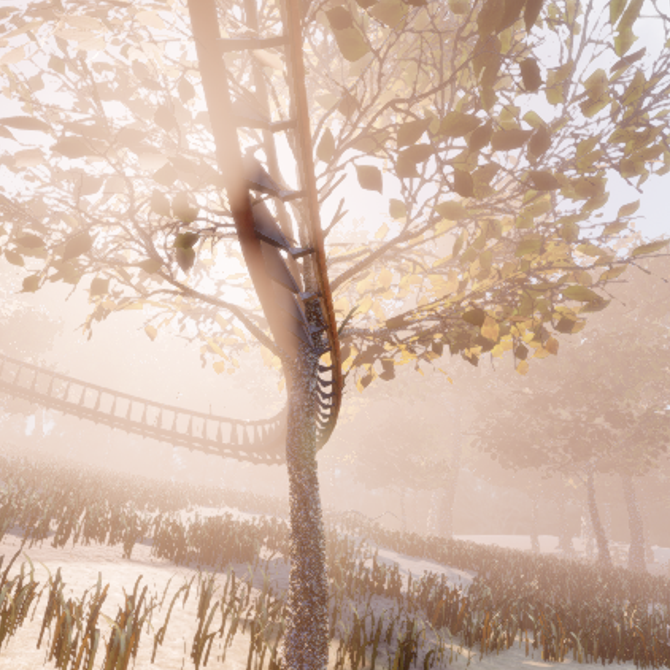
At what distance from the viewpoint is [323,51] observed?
1349 cm

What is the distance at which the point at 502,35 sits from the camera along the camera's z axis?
354 inches

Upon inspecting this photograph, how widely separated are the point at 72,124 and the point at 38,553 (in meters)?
11.3

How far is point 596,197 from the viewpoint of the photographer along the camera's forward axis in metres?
11.9

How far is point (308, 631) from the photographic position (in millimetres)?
8180

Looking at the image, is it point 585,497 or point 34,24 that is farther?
point 585,497

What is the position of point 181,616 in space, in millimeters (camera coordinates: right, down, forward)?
(-3461, 6348, 10650)

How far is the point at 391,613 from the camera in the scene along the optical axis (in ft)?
47.7

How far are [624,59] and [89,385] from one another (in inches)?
1039

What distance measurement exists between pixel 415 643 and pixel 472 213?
10.00 metres

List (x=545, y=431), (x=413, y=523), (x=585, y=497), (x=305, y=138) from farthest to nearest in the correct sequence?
(x=585, y=497), (x=413, y=523), (x=545, y=431), (x=305, y=138)

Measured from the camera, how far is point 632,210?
1595 cm

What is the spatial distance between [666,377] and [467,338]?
41854mm

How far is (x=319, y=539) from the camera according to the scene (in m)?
9.06

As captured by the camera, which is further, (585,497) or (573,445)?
(585,497)

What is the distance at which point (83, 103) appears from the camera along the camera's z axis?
1096 centimetres

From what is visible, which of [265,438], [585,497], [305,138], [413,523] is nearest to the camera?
[305,138]

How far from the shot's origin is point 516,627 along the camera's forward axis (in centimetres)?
1783

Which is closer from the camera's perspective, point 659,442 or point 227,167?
point 227,167

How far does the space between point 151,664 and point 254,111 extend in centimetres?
910

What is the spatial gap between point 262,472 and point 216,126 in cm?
6504

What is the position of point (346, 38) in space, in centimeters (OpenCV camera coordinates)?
(11, -426, 778)

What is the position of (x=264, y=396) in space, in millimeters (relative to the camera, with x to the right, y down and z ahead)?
(-7363, 6333, 50501)
